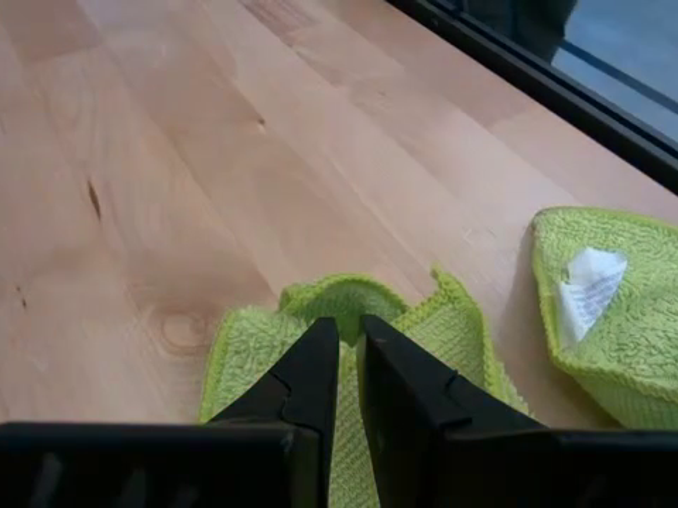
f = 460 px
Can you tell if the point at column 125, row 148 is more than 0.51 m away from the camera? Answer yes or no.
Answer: No.
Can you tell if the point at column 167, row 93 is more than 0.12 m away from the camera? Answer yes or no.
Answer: Yes.
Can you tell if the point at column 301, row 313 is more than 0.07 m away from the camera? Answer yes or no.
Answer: Yes.
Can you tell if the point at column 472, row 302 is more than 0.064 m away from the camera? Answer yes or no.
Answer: Yes.
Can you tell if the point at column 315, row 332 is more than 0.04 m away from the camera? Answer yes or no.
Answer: Yes.
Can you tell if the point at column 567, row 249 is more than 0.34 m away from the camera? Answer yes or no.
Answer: No.
